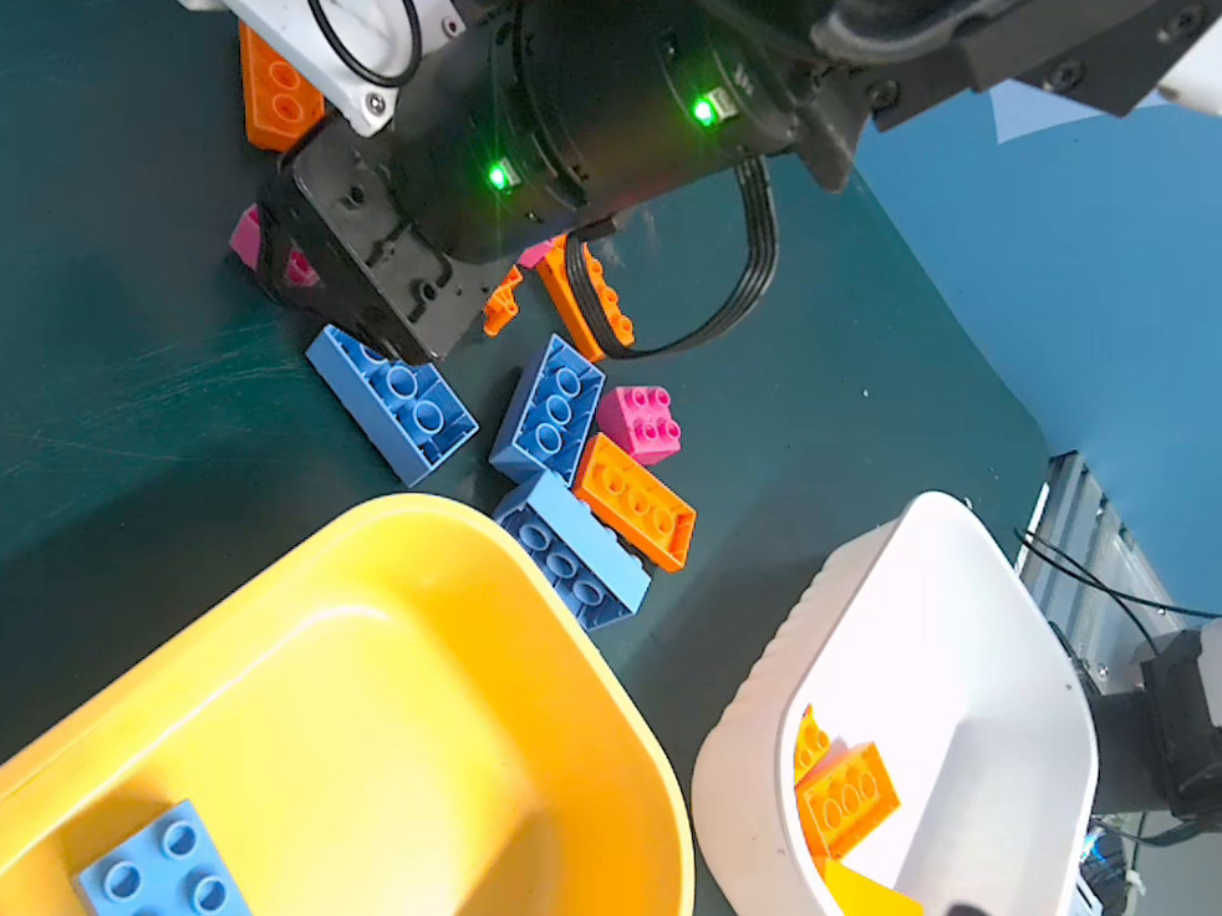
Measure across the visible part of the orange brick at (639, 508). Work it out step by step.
Actual span: about 6.5 cm
Edges: (582, 460), (689, 550)
Span in the image = sqrt((689 - 582)^2 + (550 - 460)^2) = 140 px
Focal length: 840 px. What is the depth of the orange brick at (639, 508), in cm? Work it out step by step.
Depth = focal length * actual span / span in the image = 840 * 6.5 / 140 = 39.0 cm
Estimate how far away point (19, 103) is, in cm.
29.5
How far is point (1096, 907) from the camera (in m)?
0.507
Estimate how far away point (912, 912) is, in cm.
36.1
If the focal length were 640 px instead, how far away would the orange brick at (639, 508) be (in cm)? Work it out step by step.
Depth = focal length * actual span / span in the image = 640 * 6.5 / 140 = 29.7 cm
